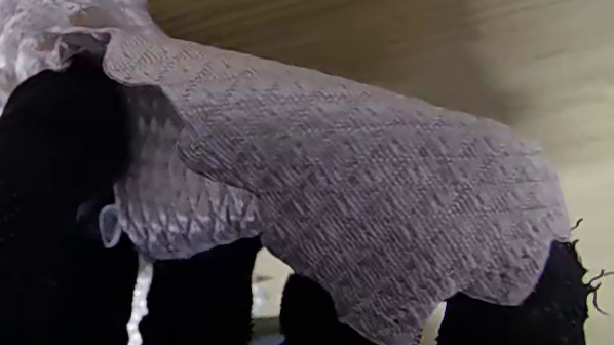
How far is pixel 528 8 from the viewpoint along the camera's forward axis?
0.346 feet

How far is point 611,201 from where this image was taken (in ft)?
0.552

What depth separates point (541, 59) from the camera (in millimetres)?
117

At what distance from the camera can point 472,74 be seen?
11.8 centimetres

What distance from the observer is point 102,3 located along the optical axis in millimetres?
82

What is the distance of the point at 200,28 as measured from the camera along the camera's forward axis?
0.099 metres

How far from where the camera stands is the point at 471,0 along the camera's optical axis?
10.2 centimetres

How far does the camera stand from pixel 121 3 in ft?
0.272

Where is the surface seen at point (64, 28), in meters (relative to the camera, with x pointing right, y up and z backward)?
(-0.039, 0.023, -0.083)

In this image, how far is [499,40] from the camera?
111 mm

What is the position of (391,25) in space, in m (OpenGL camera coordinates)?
(0.014, 0.026, -0.104)

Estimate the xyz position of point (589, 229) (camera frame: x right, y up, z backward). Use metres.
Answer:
(0.076, -0.015, -0.182)
